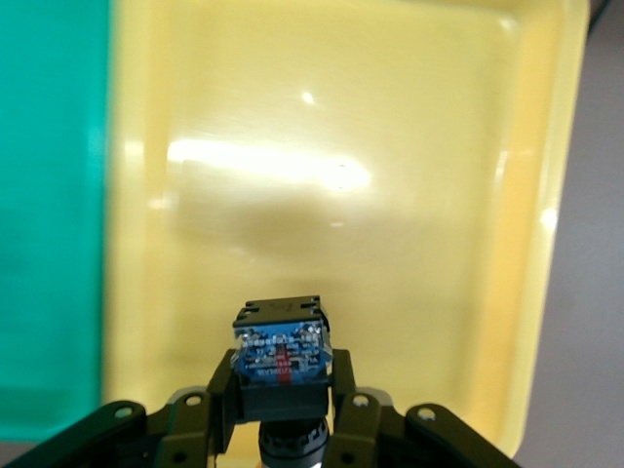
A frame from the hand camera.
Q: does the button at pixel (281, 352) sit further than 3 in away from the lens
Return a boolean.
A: True
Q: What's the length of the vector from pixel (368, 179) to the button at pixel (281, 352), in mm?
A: About 144 mm apart.
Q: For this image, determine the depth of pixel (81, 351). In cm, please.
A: Depth: 23.7 cm.
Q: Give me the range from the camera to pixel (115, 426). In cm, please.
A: Its depth is about 10.3 cm.
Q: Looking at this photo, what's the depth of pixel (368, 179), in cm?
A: Pixel (368, 179) sits about 24.8 cm away.
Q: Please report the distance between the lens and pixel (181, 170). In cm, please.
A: Pixel (181, 170) sits about 23.8 cm away.
